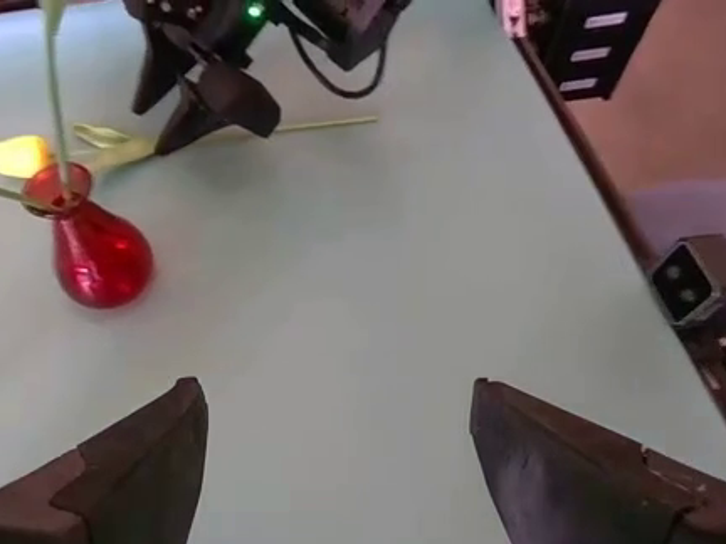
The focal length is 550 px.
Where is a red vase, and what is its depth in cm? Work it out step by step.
Position in the image: (105, 261)
Edges: (55, 247), (127, 220)
Size in the image = sqrt((127 - 55)**2 + (247 - 220)**2) = 77 px
True size ~ 5.1 cm
Distance = focal length * true size / size in the image = 550 * 5.1 / 77 = 36.4 cm
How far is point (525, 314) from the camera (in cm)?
37.5
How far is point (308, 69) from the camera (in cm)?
52.0
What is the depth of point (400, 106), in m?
0.49
